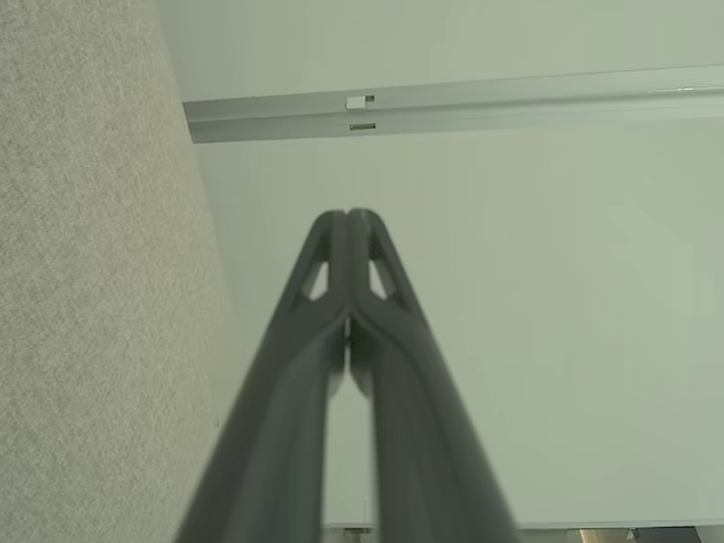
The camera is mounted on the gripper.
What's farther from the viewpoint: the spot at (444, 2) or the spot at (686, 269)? the spot at (686, 269)
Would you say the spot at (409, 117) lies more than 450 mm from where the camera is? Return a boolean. true
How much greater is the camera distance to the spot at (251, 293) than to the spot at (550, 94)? approximately 253 mm
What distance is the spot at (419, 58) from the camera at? approximately 656 mm
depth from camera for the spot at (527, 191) approximately 788 mm
